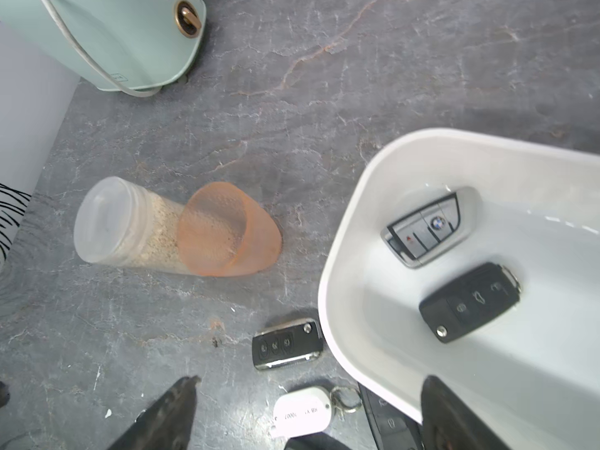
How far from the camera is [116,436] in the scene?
12.69 inches

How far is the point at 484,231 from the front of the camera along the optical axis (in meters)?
0.213

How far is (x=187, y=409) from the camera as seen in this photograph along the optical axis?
0.089 meters

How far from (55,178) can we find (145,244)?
16.77 inches

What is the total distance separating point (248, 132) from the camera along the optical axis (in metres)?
0.345

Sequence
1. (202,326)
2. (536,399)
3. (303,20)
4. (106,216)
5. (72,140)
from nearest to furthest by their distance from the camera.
(536,399), (106,216), (202,326), (303,20), (72,140)

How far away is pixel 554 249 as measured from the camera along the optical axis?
19.3cm

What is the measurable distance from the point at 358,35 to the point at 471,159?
200 millimetres

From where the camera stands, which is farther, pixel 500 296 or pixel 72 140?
pixel 72 140

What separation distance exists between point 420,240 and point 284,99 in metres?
0.221

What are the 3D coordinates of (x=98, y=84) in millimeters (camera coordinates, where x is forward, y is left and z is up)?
(457, 322, 209)

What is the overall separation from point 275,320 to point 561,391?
21.9cm

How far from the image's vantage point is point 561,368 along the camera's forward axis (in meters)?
0.179

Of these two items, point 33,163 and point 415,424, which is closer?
point 415,424

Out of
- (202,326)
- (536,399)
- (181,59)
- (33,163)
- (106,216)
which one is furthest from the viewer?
(33,163)

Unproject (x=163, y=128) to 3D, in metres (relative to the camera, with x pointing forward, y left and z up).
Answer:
(0.414, 0.198, 0.132)

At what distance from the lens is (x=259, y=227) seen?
236mm

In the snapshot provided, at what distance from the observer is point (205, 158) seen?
0.365 meters

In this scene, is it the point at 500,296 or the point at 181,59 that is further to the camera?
the point at 181,59

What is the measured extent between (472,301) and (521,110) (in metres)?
0.157

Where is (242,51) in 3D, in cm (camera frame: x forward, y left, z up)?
(38.3, 7.9, 22.0)

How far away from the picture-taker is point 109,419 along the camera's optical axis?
33.2cm

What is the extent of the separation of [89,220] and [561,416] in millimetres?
360
